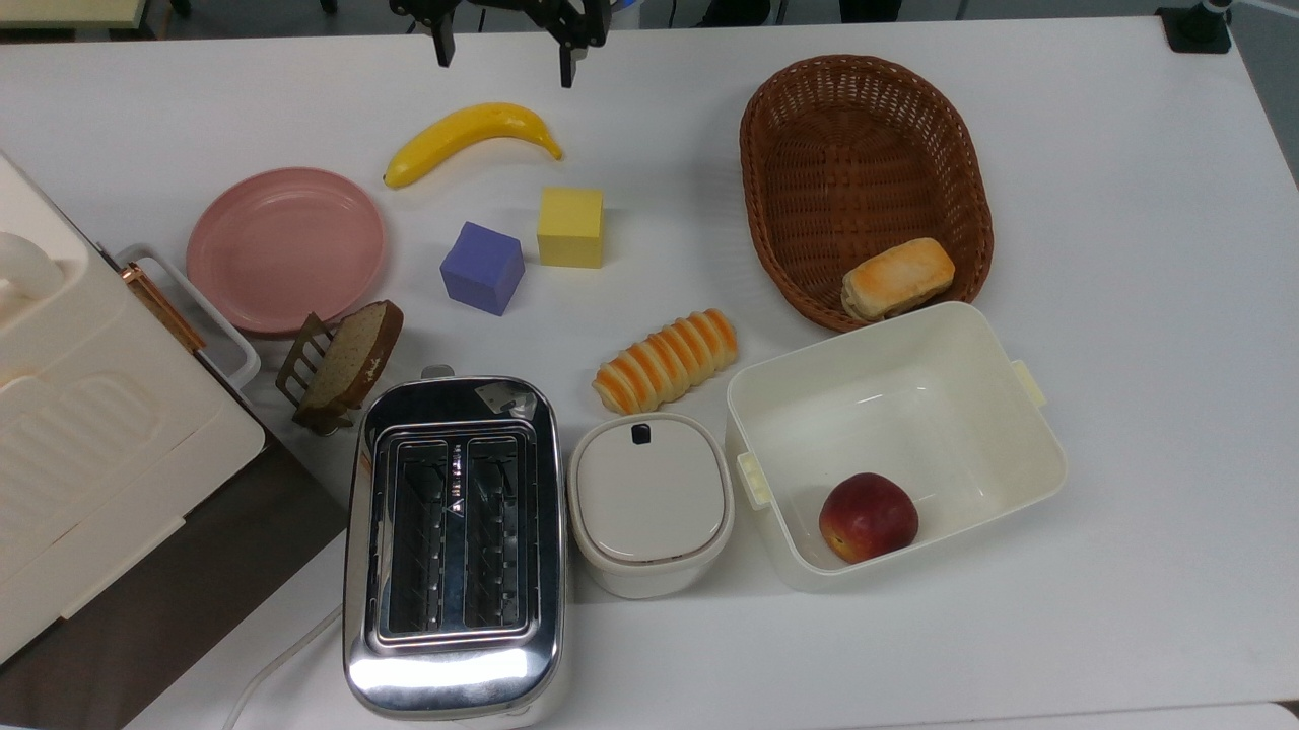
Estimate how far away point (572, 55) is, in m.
0.640
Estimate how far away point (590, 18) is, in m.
0.603
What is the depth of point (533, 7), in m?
0.598
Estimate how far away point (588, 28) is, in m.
0.611
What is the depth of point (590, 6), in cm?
59.5
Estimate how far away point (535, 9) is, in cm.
59.8
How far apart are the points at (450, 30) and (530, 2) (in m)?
0.093
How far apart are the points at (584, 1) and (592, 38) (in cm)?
2.9
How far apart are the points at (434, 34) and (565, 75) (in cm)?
9.6
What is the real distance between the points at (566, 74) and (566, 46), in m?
0.028
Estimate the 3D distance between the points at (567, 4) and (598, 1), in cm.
3.7
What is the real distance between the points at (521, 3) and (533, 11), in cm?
0.9
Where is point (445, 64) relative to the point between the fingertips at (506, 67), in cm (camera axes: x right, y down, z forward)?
-4.4, 0.0, -0.7
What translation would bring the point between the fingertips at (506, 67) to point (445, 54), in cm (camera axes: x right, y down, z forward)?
-4.3, -0.5, -1.5
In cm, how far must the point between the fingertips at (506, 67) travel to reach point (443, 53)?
4.6
